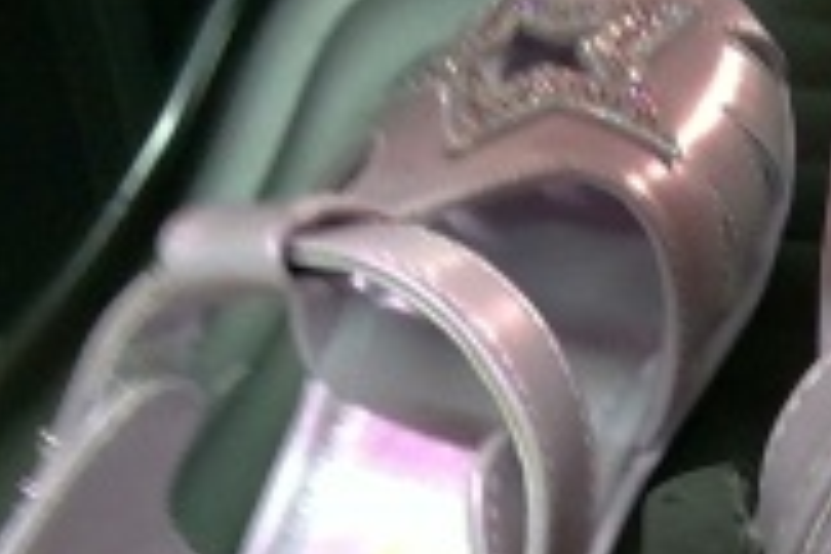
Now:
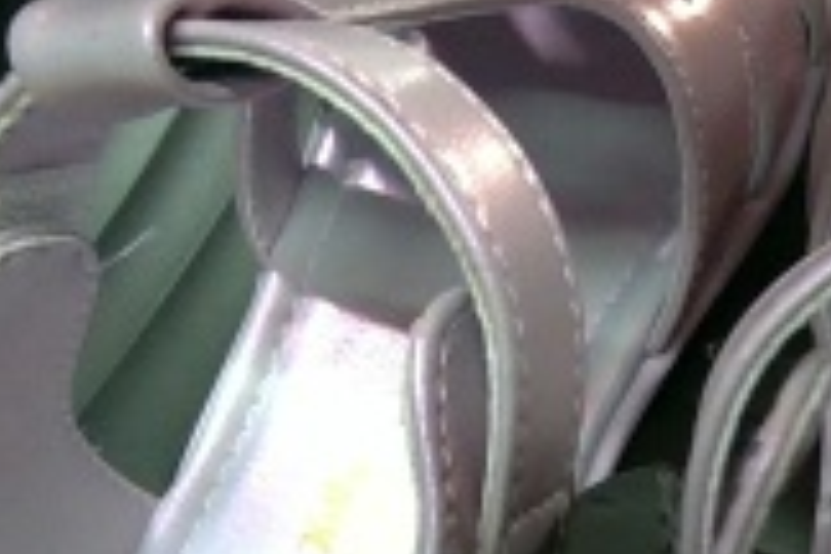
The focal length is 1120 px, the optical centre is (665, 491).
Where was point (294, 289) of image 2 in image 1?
[337, 397]
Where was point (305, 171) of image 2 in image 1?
[344, 295]
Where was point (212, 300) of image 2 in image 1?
[263, 398]
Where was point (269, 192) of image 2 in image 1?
[317, 320]
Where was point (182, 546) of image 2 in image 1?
out of view
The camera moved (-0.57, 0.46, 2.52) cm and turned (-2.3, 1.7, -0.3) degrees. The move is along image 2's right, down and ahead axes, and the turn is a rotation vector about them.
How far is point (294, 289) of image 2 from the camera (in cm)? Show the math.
Match in image 1: (337, 397)
Lens distortion: small
Corrected for the turn = (337, 397) rotated by (2.3, -1.7, 0.3) degrees = (300, 349)
Disparity in y = 349 − 289 = 60 px
Pixels from centre = 349 − 491 = -142 px
Depth = (focal length × move down − pixels from centre × move ahead) / disparity = (1120 × 0.46 − (-142) × 2.52) / 60 = (515.2 − (-357.84)) / 60 = 873.04 / 60 = 14.6 cm
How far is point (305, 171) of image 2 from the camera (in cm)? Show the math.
Match in image 1: (344, 295)
Lens distortion: small
Corrected for the turn = (344, 295) rotated by (2.3, -1.7, 0.3) degrees = (306, 245)
Disparity in y = 245 − 171 = 74 px
Pixels from centre = 245 − 491 = -246 px
Depth = (focal length × move down − pixels from centre × move ahead) / disparity = (1120 × 0.46 − (-246) × 2.52) / 74 = (515.2 − (-619.92)) / 74 = 1135.12 / 74 = 15.3 cm
